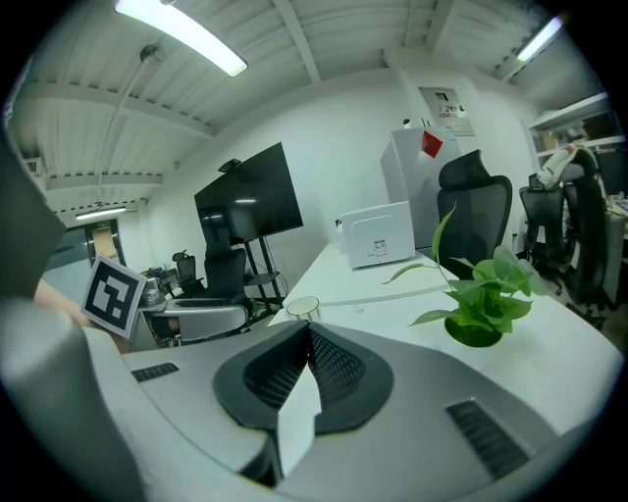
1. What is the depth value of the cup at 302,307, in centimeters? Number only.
35.5
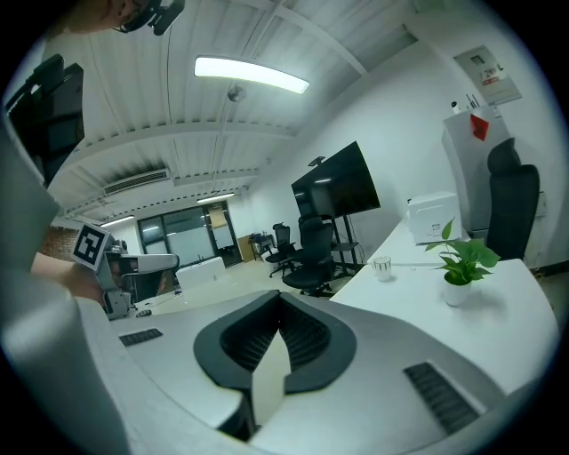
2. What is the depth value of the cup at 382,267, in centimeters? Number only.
48.0
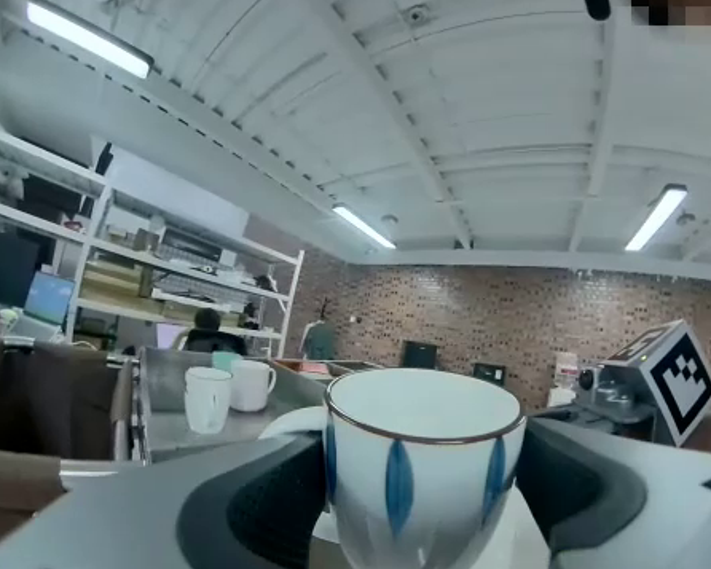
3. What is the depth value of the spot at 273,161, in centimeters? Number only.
265.6
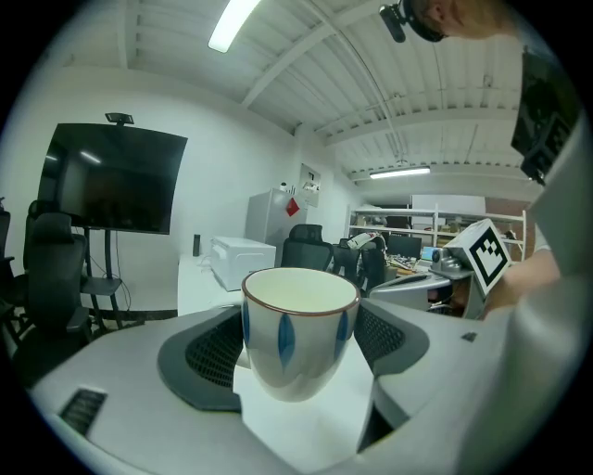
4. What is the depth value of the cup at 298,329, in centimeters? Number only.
5.8
